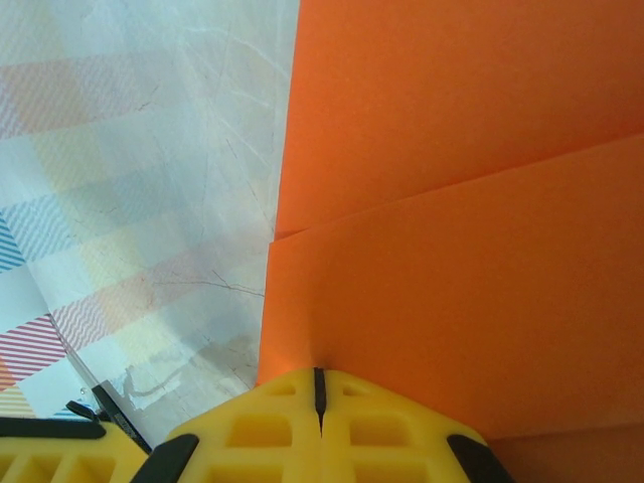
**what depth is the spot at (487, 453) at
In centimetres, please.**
5.7 cm

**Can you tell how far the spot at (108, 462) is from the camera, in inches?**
4.0 in

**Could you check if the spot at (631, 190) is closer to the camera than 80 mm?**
yes

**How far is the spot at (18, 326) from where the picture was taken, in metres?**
0.583 m

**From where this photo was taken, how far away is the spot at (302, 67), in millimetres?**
61 mm

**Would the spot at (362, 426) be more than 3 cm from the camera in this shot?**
yes

